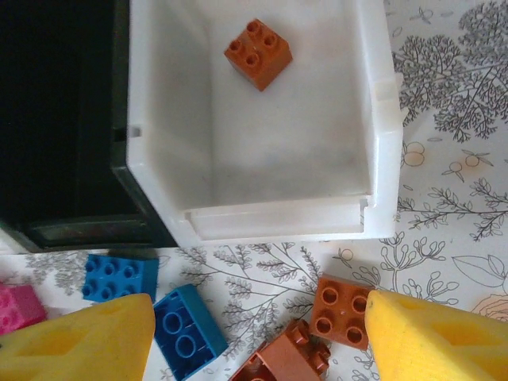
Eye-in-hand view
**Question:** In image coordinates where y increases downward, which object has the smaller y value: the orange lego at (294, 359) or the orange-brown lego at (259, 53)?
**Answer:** the orange-brown lego

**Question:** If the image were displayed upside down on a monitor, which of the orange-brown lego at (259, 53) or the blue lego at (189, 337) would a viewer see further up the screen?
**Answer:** the blue lego

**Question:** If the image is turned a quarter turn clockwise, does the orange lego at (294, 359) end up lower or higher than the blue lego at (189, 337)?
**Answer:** lower

